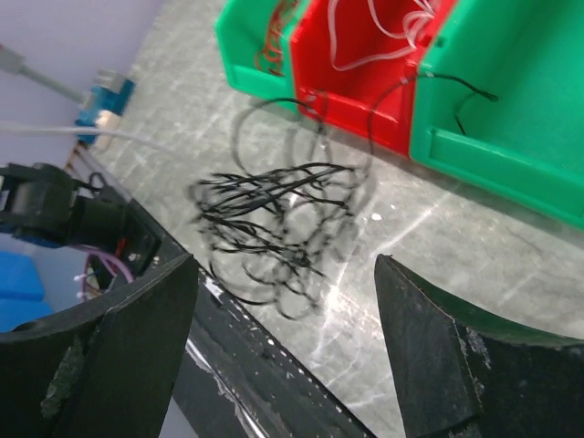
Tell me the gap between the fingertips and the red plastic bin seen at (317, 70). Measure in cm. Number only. 21.3
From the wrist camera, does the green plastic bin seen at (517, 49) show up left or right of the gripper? right
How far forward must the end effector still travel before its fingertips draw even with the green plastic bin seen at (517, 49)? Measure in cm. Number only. 17.5
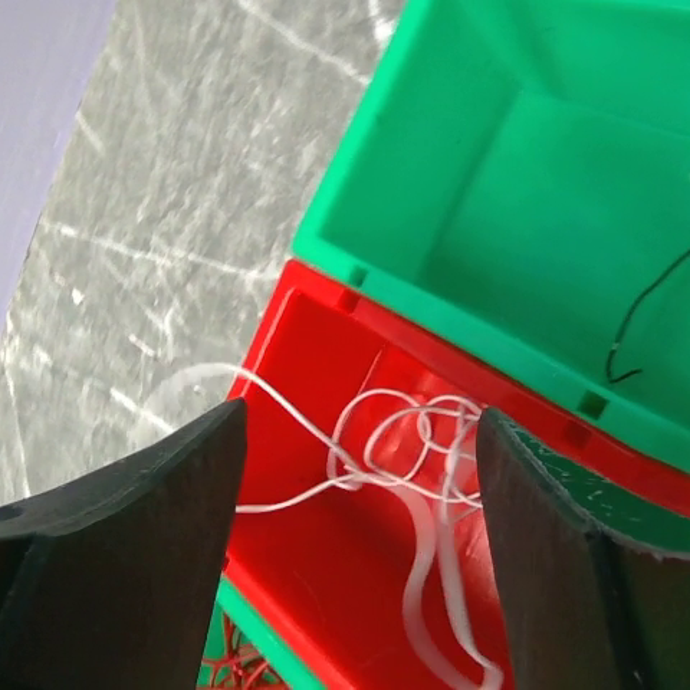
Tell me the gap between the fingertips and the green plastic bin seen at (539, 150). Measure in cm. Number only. 16.3
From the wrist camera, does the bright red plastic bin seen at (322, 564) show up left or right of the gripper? left
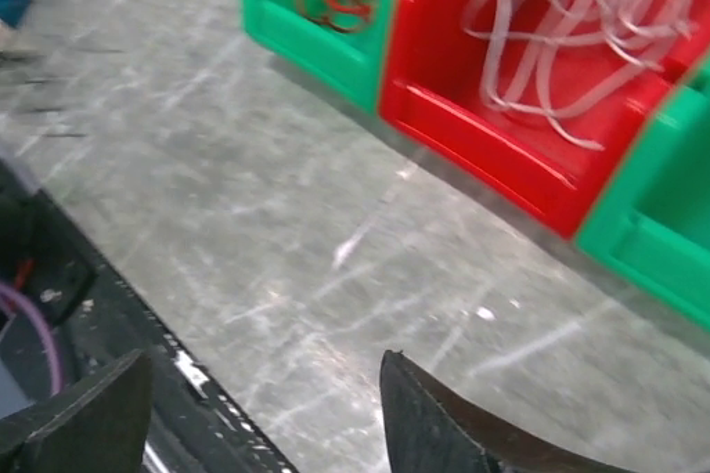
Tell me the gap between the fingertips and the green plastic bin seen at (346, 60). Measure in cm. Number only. 20.9
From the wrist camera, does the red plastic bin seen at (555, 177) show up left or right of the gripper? right
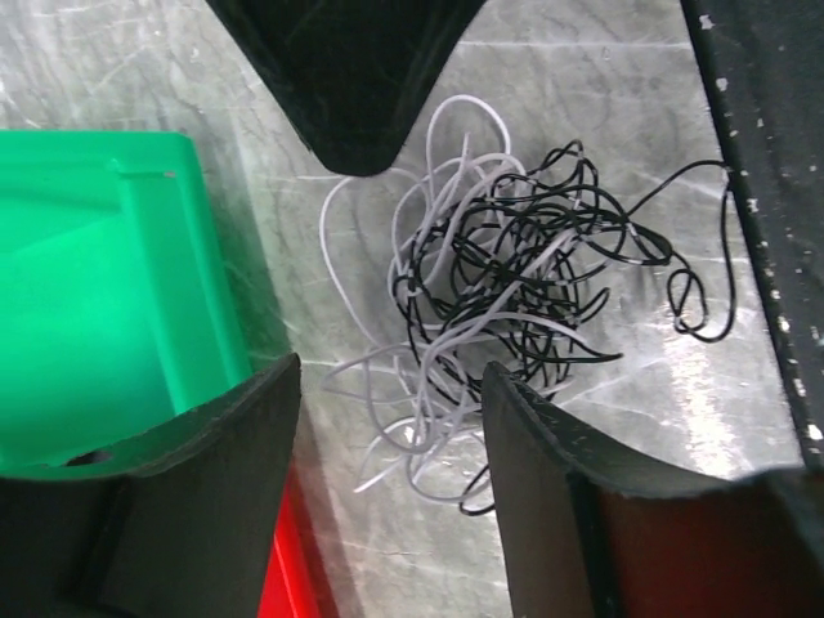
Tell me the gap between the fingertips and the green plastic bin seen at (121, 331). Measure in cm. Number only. 15.0
